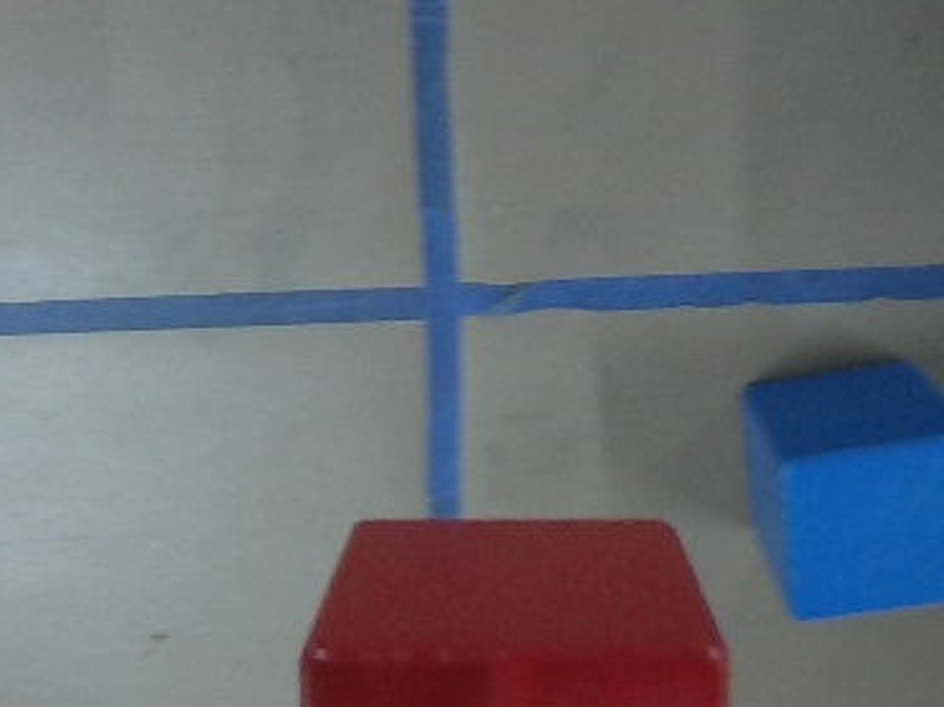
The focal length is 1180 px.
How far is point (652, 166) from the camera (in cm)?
31.1
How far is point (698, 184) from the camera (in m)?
0.312
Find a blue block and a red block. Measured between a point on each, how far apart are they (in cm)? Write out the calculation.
Blue block: at (863, 459), depth ≈ 28.5 cm
Red block: at (512, 680), depth ≈ 13.9 cm
Gap in the image plane ≈ 9.7 cm
Depth gap = 28.5 − 13.9 = 14.6 cm
Straight-line distance = √(gap in the image plane² + depth gap²) = √(9.7² + 14.6²) = 17.5 cm
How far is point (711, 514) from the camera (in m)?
0.347
